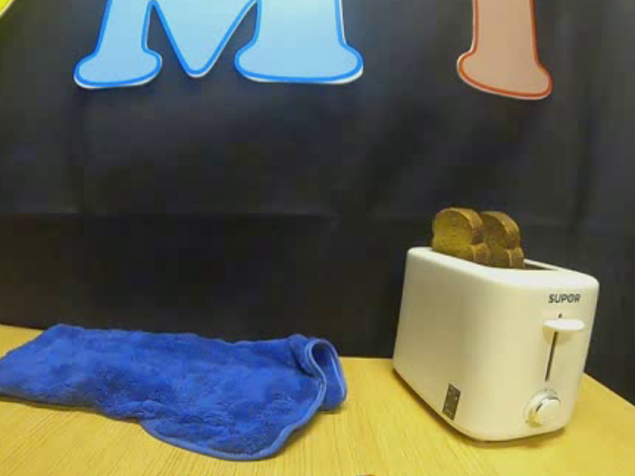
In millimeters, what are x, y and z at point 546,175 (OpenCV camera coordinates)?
(323, -106, 606)

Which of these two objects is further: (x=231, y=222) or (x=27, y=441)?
(x=231, y=222)

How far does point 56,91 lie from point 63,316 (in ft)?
1.100

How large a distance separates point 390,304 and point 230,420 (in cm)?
30.1

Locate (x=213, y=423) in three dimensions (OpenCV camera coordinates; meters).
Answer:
(-0.079, 0.163, 0.331)

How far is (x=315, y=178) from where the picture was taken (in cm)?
55.5

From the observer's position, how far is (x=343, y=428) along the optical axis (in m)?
0.366

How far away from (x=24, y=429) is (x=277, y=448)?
0.206 meters

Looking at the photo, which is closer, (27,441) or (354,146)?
(27,441)

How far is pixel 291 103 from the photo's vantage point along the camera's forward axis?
54.2 centimetres

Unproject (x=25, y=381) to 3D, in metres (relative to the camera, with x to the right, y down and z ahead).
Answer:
(-0.263, 0.142, 0.346)

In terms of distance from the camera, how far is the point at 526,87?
1.954ft

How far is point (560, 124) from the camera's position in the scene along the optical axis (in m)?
0.606

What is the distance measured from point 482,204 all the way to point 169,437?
48.8 cm

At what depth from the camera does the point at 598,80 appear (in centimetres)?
60.8

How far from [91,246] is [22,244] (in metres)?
0.105

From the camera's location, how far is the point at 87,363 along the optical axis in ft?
1.265

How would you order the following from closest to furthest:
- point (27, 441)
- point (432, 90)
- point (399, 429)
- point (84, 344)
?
point (27, 441) → point (399, 429) → point (84, 344) → point (432, 90)

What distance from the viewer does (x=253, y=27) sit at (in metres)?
0.524

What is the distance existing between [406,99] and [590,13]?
418mm

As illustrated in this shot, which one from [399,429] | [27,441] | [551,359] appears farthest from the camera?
[399,429]

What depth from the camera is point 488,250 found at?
0.418 meters
